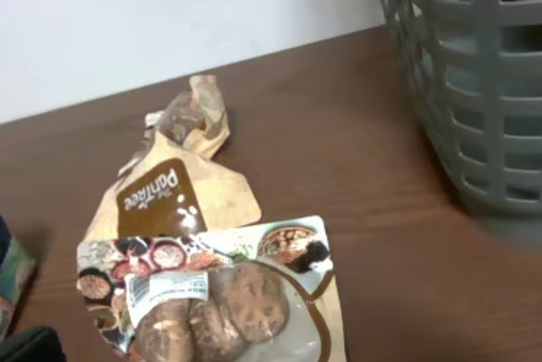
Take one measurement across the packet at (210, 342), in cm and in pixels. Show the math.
Real size ~ 12.7 cm
Edge pixels: (117, 351), (342, 330)
Size in pixels = sqrt((342 - 117)**2 + (351 - 330)**2) = 226 px
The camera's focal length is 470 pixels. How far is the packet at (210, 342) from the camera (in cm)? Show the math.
Distance from the camera = focal length * real size / size in pixels = 470 * 12.7 / 226 = 26.4 cm
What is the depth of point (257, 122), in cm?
48.9
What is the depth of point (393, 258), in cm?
31.0
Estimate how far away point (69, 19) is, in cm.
58.7
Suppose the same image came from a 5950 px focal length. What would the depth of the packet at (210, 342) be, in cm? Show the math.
Distance from the camera = focal length * real size / size in pixels = 5950 * 12.7 / 226 = 334.4 cm
